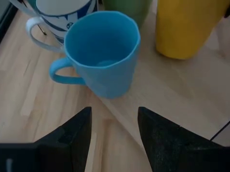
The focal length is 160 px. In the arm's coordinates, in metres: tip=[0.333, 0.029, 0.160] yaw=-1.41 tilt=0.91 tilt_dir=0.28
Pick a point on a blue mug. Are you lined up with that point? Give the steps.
Blue mug: at (102, 53)
Spot straight below the gripper: (126, 152)
Error right in the picture ≈ -0.022 m
Error up in the picture ≈ 0.132 m
Picture right, in the arm's axes = (cos(yaw), sin(yaw)) = (cos(-1.41), sin(-1.41)) = (0.160, -0.987)
Picture up, in the arm's axes = (-sin(yaw), cos(yaw)) = (0.987, 0.160)
Move = error right × picture right + error up × picture up = -0.022 × (0.160, -0.987) + 0.132 × (0.987, 0.160) = (0.127, 0.043) m
Target = tip + move = (0.333, 0.029) + (0.127, 0.043) = (0.460, 0.072) m
Distance to move = √(0.127² + 0.043²) = 0.134 m
Lined up (within 0.02 m)? 0.134 ≥ 0.02, so no
